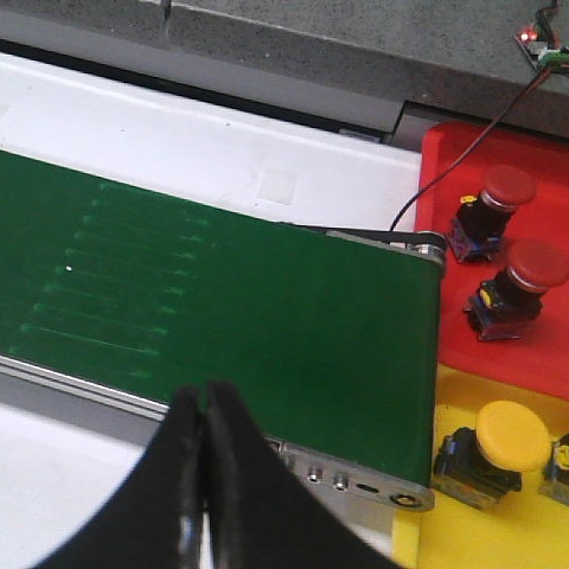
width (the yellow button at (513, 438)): 1.4 inches.
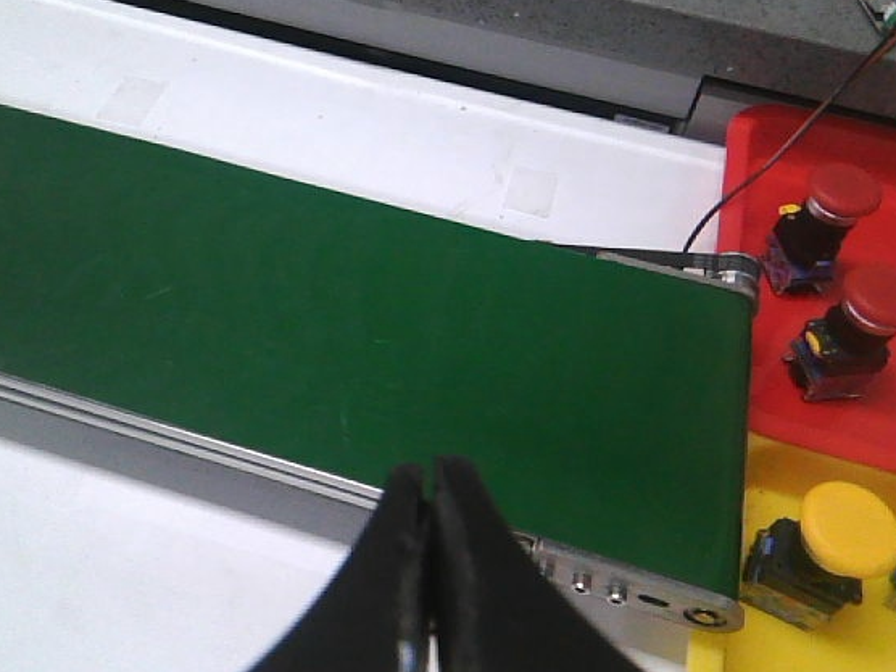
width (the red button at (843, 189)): 1.4 inches.
